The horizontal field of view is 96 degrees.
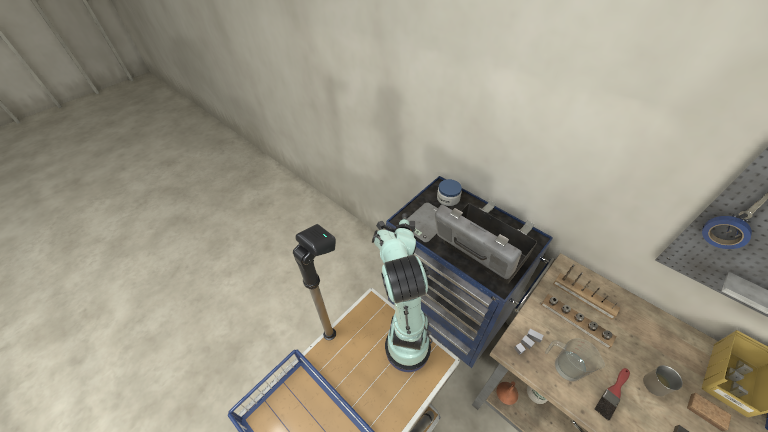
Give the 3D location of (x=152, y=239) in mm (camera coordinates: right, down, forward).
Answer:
(-1981, 201, 2967)

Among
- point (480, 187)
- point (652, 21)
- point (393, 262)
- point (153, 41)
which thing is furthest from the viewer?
point (153, 41)

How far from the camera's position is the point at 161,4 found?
3.326 meters

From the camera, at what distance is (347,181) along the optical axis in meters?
2.803

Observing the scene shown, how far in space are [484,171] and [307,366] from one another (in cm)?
120.1

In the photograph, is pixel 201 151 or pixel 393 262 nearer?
pixel 393 262

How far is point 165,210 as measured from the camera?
10.464 feet

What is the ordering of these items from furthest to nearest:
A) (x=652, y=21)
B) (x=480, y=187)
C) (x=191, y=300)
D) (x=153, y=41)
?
1. (x=153, y=41)
2. (x=191, y=300)
3. (x=480, y=187)
4. (x=652, y=21)

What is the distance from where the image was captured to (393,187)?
239.3 centimetres

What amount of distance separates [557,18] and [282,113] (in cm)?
226.9

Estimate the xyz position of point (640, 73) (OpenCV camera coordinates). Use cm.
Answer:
(79.6, -44.2, 107.5)

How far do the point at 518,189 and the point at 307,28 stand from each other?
59.82 inches

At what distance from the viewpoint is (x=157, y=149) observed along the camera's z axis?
12.468 ft

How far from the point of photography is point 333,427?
3.802 ft

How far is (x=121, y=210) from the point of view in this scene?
320.1cm

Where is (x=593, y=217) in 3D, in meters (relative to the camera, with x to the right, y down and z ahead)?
(0.890, 0.006, 1.472)

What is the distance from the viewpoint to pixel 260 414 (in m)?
1.189

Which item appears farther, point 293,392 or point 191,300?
point 191,300

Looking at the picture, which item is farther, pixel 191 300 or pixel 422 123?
pixel 191 300

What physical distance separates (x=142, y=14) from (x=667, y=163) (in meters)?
4.967

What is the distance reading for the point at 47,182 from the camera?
3480mm

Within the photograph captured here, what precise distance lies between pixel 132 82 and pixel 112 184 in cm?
222.5

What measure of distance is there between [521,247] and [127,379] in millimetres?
2521
